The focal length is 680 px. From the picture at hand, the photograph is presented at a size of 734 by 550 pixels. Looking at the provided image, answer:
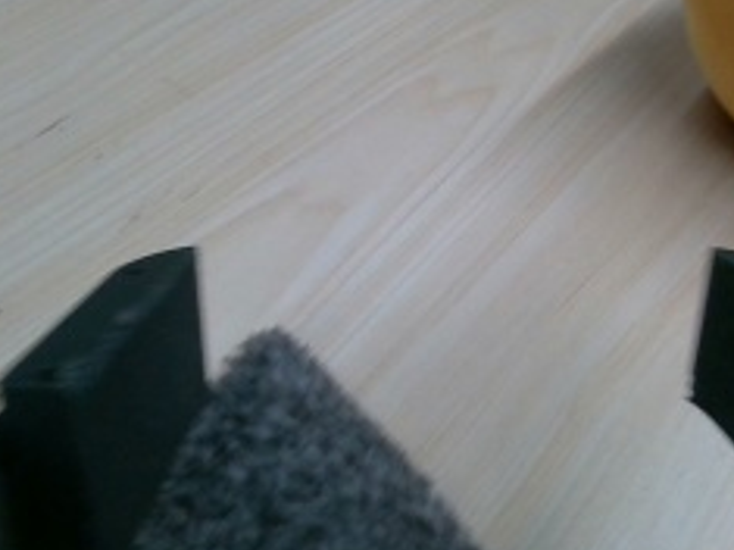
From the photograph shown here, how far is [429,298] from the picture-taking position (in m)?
0.20

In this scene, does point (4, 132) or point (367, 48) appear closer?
point (4, 132)

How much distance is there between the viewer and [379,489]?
0.492 feet

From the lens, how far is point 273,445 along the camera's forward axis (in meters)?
0.15

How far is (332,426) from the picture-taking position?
6.17 inches

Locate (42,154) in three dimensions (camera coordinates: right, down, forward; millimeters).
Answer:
(-114, -42, 239)

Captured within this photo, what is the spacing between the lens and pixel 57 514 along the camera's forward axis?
0.225 ft

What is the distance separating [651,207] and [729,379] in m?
0.14

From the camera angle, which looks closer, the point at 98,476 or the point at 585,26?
the point at 98,476

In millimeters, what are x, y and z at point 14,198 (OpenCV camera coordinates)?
(-117, -26, 227)

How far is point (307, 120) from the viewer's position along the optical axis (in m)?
0.24

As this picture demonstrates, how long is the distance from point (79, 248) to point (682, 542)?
0.19 m

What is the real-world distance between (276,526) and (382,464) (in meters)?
0.03

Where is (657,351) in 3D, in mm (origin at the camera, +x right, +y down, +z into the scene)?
(81, 21, 187)

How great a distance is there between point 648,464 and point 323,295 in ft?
0.32

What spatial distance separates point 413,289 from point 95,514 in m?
0.14

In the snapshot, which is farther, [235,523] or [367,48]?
[367,48]

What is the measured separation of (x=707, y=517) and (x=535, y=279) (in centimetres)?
7.6

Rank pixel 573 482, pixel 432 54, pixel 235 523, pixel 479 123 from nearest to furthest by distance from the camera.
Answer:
1. pixel 235 523
2. pixel 573 482
3. pixel 479 123
4. pixel 432 54

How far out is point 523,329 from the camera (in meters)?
0.19

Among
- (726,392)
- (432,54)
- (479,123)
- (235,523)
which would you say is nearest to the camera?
(726,392)

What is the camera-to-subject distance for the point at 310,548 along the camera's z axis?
14.2 cm

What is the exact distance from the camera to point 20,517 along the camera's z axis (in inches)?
2.71
